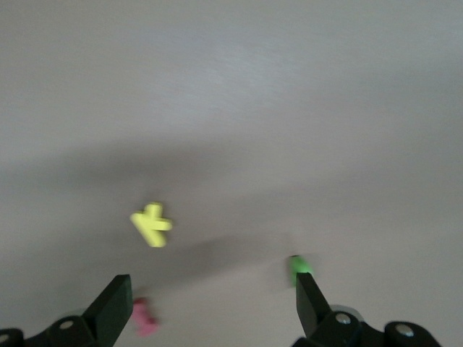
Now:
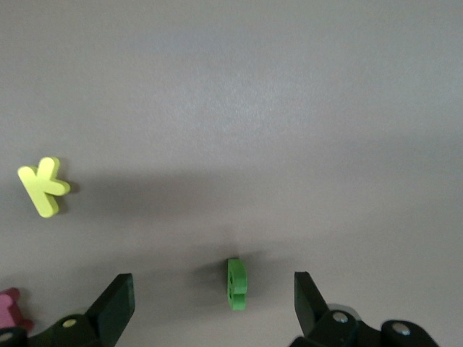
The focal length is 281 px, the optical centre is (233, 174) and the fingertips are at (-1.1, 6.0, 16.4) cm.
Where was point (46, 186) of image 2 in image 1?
[152, 224]
